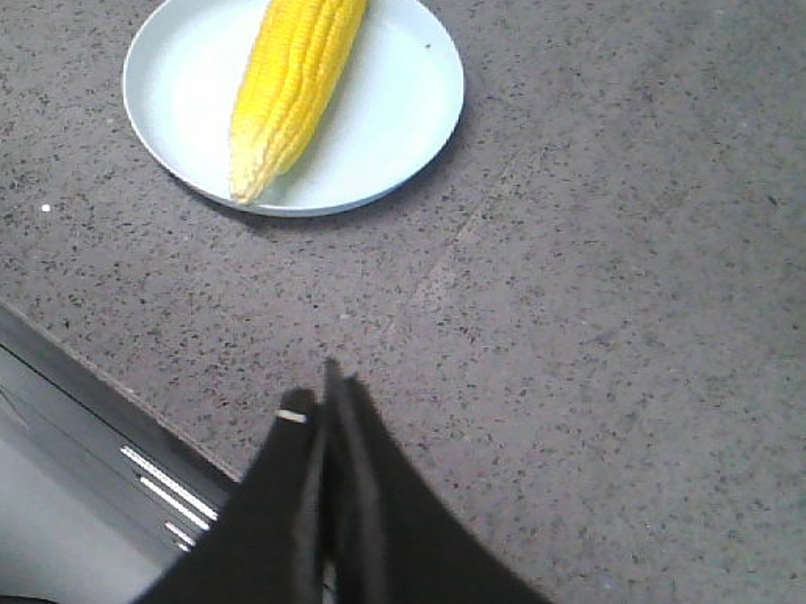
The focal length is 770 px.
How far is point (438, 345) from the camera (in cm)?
35.3
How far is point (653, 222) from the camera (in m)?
0.395
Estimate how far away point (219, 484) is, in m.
0.344
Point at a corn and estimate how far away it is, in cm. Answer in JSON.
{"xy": [316, 5], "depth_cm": 40.5}
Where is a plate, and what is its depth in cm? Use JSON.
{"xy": [390, 118], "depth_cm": 42.4}
